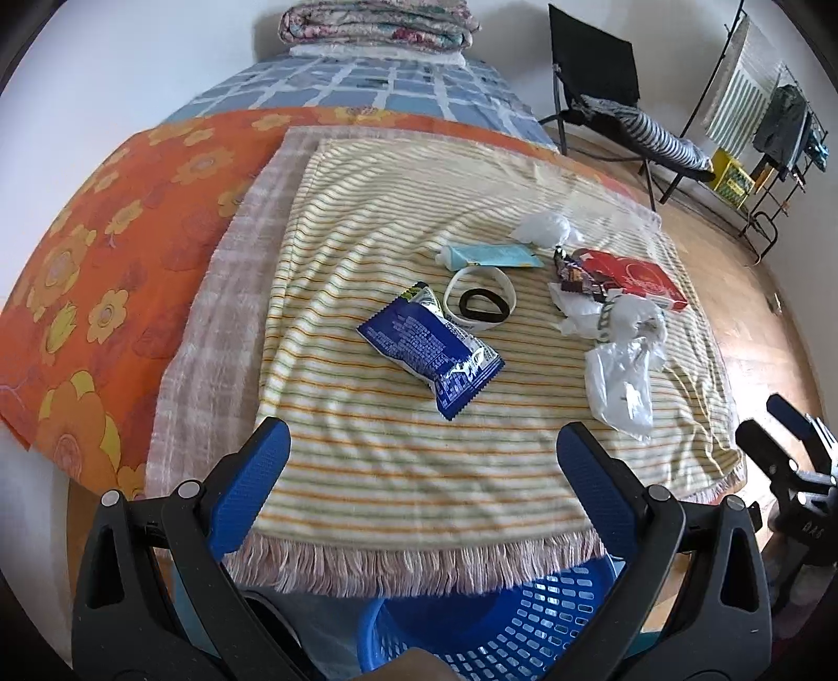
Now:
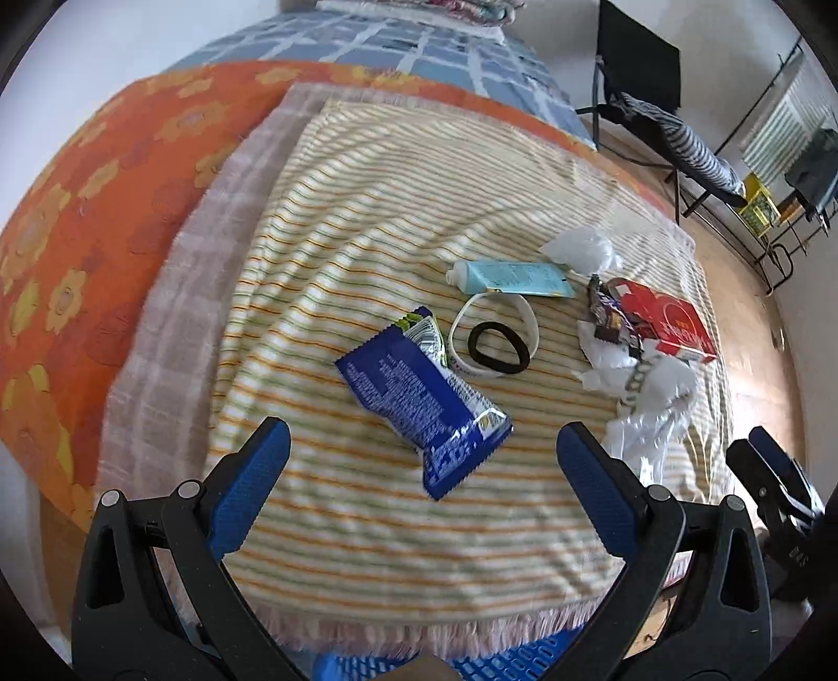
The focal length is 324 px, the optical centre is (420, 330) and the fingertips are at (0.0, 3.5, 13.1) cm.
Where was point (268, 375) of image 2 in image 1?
[306, 341]
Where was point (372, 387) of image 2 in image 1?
[389, 340]
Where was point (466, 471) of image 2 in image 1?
[471, 394]
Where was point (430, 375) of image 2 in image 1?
[432, 323]
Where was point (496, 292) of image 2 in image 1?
[475, 265]
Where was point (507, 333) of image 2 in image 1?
[490, 296]
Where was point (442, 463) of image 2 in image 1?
[451, 388]
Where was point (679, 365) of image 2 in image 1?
[638, 299]
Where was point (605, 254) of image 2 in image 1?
[563, 228]
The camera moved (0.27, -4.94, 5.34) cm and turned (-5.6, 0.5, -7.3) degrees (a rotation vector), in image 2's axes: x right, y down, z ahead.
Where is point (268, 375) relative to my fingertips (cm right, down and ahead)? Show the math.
Match in image 1: (306, 341)
Lens distortion: small
Without the rotation = (306, 341) rotated by (5.6, -0.5, 7.3) degrees = (304, 294)
Parallax in y = 294 - 375 = -81 px
Pixels from centre = 294 - 330 = -36 px
Depth = (focal length * move down - pixels from centre * move ahead) / parallax = (324 * (-4.94) - (-36) * 5.34) / (-81) = (-1600.56 - (-192.24)) / (-81) = -1408.32 / (-81) = 17.4 cm
Right of the camera: about -8.9 cm
Down from the camera: about 2.6 cm
From the fingertips = (right, down, depth) - fingertips = (-8.9, 2.6, 17.4) - (0.0, 3.5, 13.1) = (-8.9, -0.9, 4.3) cm
Between the fingers? no
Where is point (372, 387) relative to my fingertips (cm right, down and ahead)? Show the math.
Match in image 1: (389, 340)
Lens distortion: small
Without the rotation = (389, 340) rotated by (5.6, -0.5, 7.3) degrees = (387, 304)
Parallax in y = 304 - 387 = -83 px
Pixels from centre = 304 - 330 = -26 px
Depth = (focal length * move down - pixels from centre * move ahead) / parallax = (324 * (-4.94) - (-26) * 5.34) / (-83) = (-1600.56 - (-138.84)) / (-83) = -1461.72 / (-83) = 17.6 cm
Right of the camera = (x - centre x) * depth / focal length = (372 - 420) * 17.6 / 324 = -2.6 cm
Down from the camera = (y - centre y) * depth / focal length = (387 - 330) * 17.6 / 324 = 3.1 cm
From the fingertips = (right, down, depth) - fingertips = (-2.6, 3.1, 17.6) - (0.0, 3.5, 13.1) = (-2.6, -0.4, 4.5) cm
Between the fingers? no
